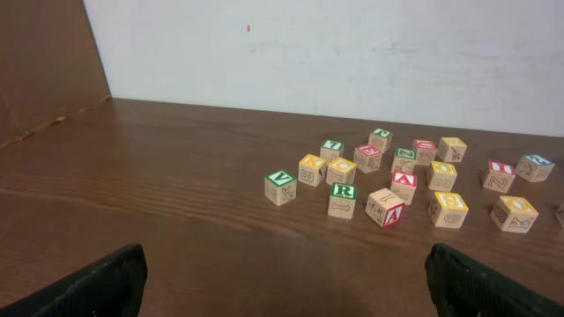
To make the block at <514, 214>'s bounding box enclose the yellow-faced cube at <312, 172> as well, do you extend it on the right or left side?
Left.

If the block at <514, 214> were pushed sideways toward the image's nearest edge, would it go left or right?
Right.

